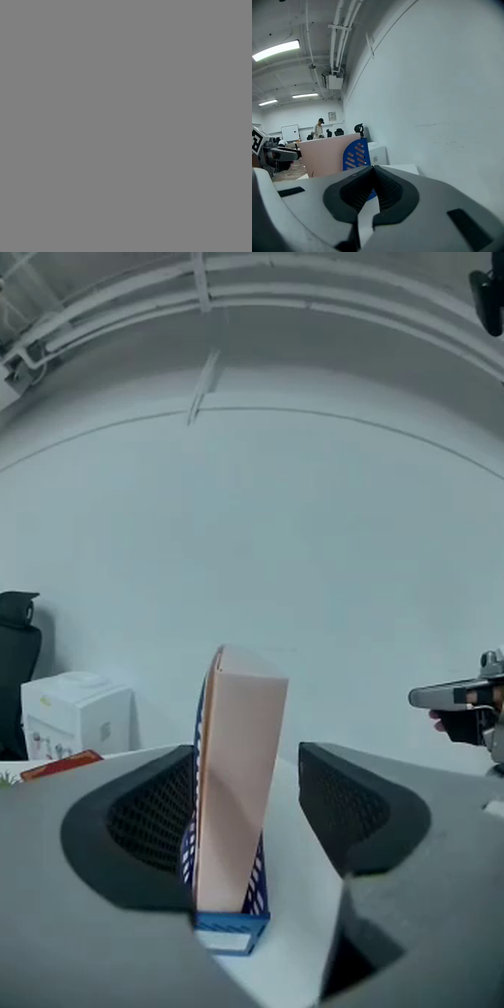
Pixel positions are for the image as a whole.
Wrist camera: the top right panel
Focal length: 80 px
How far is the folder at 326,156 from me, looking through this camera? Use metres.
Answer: Around 0.244 metres
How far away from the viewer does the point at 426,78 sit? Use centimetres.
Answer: Around 44.7 centimetres
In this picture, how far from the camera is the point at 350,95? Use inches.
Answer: Around 94.9 inches
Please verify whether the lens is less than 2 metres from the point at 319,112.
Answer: No
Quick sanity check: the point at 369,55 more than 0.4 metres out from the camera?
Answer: Yes
